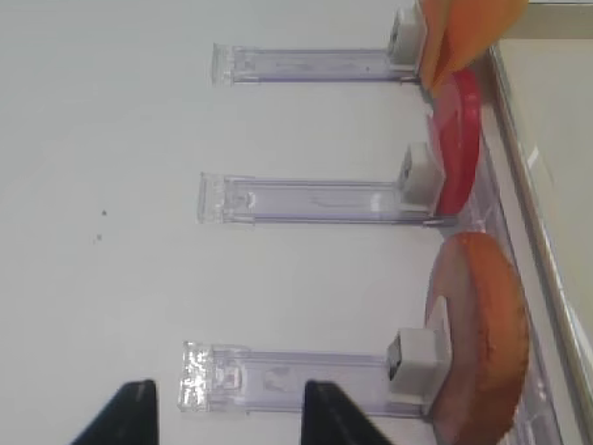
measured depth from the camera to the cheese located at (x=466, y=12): 16.8 inches
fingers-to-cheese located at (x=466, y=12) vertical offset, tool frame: 2.6 inches up
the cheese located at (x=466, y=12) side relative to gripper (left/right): right
